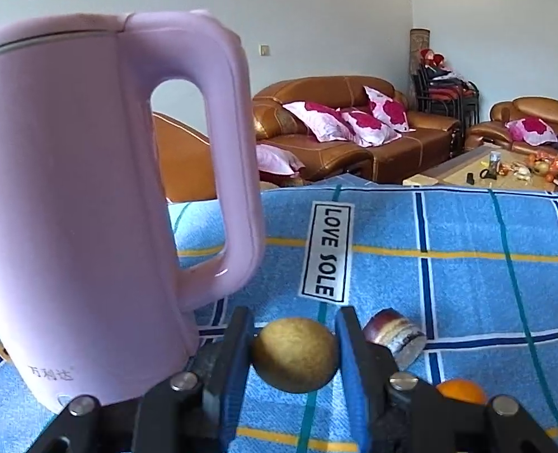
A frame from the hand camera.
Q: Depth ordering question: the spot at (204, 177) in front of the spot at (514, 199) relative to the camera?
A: Nope
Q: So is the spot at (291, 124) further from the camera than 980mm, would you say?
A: Yep
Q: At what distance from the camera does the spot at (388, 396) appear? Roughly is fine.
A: That's 73mm.
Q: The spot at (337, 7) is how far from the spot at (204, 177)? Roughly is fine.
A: About 2768mm.
